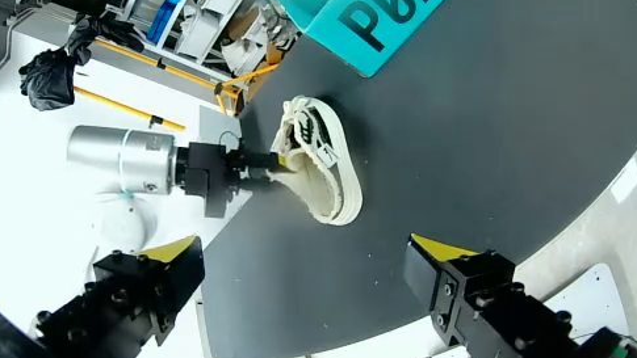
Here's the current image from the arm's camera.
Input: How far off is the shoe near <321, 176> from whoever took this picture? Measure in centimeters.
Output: About 42.2cm.
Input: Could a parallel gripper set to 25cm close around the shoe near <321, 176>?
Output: yes
